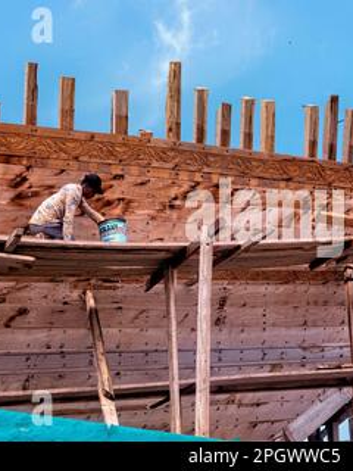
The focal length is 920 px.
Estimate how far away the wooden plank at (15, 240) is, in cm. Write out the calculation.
Opposite edges: (23, 226), (6, 252)
Actual size ≈ 26.8 cm
Size in the image = √((23 − 6)² + (252 − 226)²) = 31 px
Distance = focal length × actual size / size in the image = 920 × 26.8 / 31 = 795.4 cm
